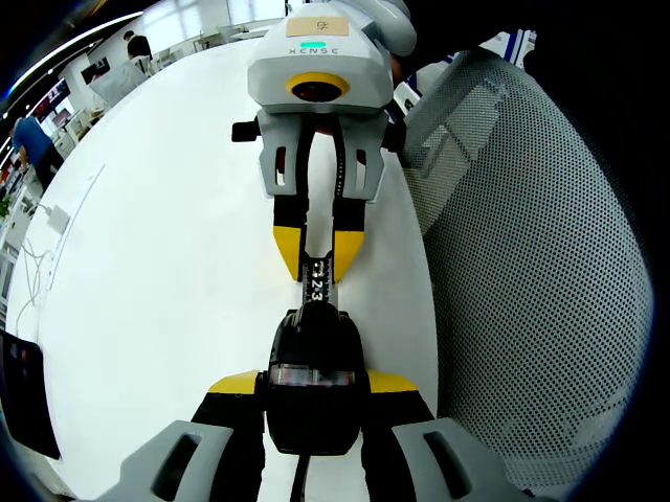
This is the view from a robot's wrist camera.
More than 4 cm between the camera and the tape measure at (x=309, y=366)?
yes
More than 10 cm between the camera and the point at (x=152, y=300)?
yes
More than 30 cm between the camera and the point at (x=384, y=369)?
no
More than 7 cm between the camera and the point at (x=223, y=346)?
yes
More than 10 cm between the camera and the point at (x=160, y=242)?
yes
More than 29 cm between the camera and the point at (x=177, y=265)?
no
For the point at (x=208, y=104) and the point at (x=494, y=332), how much farther from the camera is the first? Round it.
21 cm
If you measured straight from the tape measure at (x=309, y=366) to the point at (x=384, y=369) with a ruler, what would you get? Round it.
10 cm
